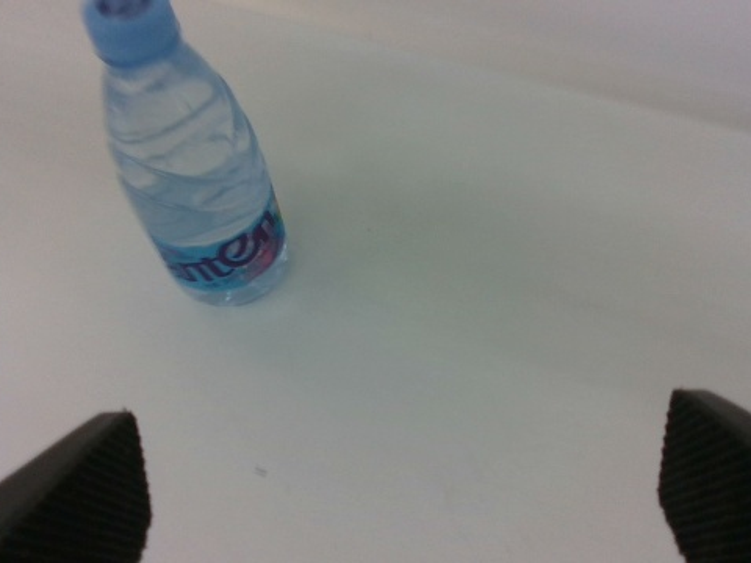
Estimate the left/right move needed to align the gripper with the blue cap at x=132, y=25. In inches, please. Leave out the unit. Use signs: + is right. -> -3.8
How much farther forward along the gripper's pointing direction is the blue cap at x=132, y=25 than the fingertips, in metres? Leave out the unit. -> 0.174
